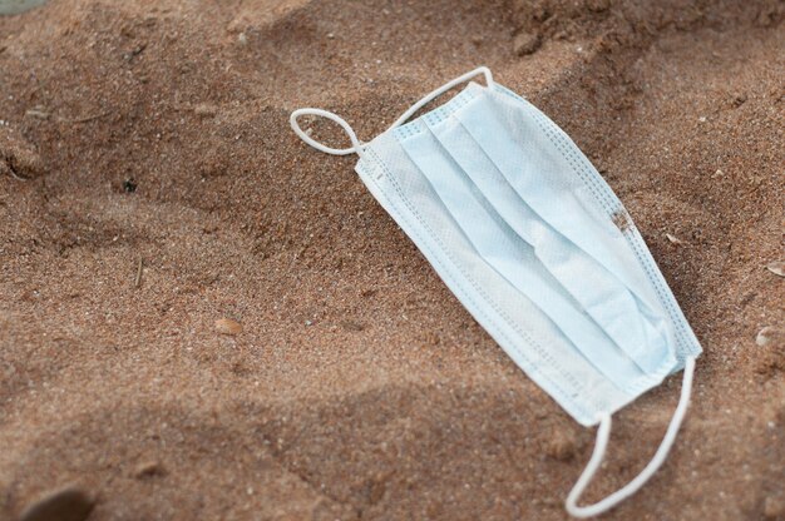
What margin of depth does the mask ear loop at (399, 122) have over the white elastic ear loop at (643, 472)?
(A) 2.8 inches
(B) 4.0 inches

B

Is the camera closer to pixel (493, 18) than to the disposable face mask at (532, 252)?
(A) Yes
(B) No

B

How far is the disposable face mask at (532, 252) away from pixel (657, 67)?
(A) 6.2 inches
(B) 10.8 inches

A

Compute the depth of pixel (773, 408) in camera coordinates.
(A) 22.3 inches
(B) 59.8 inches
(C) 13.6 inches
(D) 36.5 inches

A

